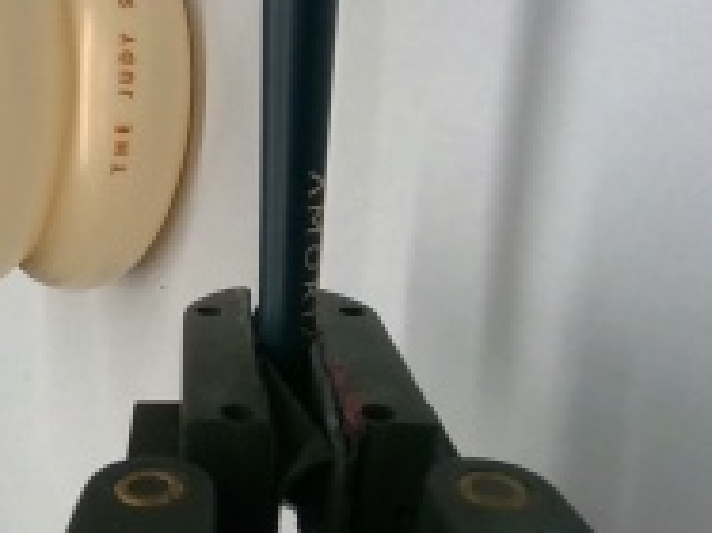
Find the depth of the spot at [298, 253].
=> 9.4 centimeters.
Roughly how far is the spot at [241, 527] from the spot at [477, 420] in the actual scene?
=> 5.6 centimeters.
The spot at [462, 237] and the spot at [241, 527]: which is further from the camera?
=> The spot at [462, 237].
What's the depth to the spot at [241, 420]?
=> 7.8 centimeters.
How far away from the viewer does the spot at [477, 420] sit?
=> 12.6 centimeters.
